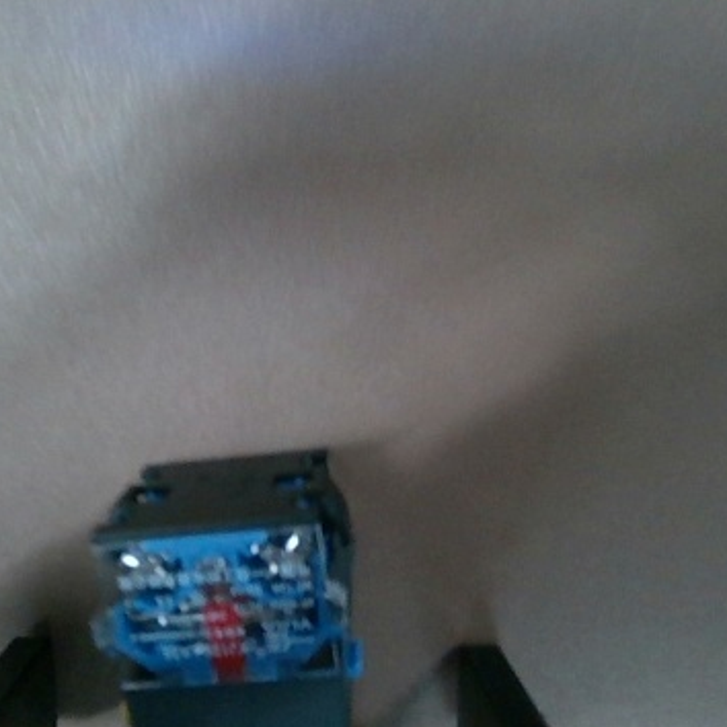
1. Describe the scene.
A boxy device with a dark body and a blue front with a red strip sits near the bottom left, against a plain greyish-brown surface. Dark gripper tips show at the bottom edge, and soft shadows fall across the surface. The picture is rather blurry.
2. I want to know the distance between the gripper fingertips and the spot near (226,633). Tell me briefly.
Estimated at 5.7cm.
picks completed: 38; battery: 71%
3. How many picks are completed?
38 picks have been completed.
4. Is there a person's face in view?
No, there is no face in view.
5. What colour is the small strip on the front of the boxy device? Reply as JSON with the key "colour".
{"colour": "red"}
